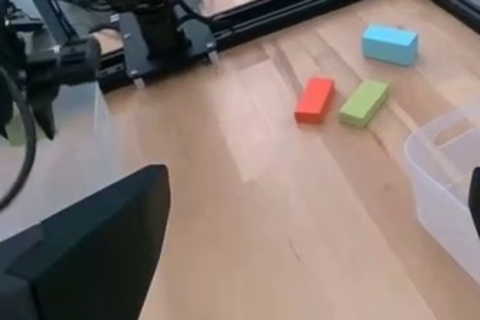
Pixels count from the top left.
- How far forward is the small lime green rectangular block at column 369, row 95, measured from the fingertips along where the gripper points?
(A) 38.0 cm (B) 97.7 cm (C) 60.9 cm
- A
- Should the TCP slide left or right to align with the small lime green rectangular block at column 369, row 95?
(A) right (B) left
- A
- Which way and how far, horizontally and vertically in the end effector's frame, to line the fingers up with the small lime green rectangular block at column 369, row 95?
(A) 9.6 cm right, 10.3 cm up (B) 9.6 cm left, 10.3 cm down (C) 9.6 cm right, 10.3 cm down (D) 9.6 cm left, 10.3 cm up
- C
